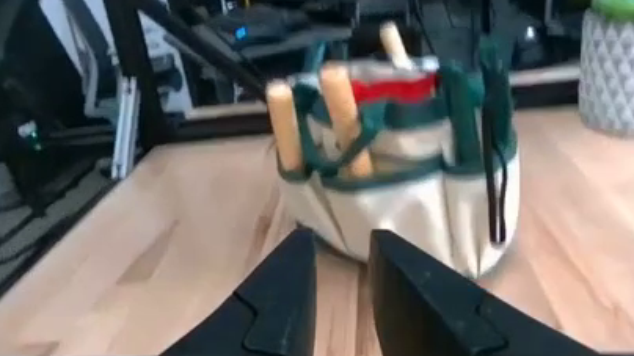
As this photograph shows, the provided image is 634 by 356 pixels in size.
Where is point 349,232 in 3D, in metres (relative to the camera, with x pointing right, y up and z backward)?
(0.023, -0.040, -0.377)

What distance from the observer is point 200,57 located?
73.1 cm

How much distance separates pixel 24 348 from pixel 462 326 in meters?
0.41

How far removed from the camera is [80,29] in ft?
9.91

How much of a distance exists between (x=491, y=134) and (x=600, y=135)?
358 mm

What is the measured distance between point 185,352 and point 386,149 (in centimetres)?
27.5

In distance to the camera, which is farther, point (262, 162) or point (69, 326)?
point (262, 162)

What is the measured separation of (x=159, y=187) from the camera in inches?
24.90

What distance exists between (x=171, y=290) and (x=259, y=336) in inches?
15.27

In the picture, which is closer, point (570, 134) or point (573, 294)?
point (573, 294)

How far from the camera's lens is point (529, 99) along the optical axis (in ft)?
2.32

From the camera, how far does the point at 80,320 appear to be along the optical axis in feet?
1.32

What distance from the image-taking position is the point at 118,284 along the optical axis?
1.456ft

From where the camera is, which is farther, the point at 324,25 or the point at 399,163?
the point at 324,25

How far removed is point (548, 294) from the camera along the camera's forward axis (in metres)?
0.36

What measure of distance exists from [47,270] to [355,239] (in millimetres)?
308

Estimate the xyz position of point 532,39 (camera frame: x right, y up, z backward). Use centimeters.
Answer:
(153.5, 98.5, -362.8)

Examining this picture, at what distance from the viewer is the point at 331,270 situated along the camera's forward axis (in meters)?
0.42

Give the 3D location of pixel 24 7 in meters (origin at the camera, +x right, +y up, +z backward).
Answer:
(-0.499, 0.292, -0.841)

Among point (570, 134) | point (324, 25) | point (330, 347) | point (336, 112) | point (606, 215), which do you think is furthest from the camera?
point (324, 25)

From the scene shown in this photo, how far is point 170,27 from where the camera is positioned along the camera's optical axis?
71.4cm

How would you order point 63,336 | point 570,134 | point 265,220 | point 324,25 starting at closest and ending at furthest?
point 63,336 → point 265,220 → point 570,134 → point 324,25

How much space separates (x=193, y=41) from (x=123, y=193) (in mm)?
243
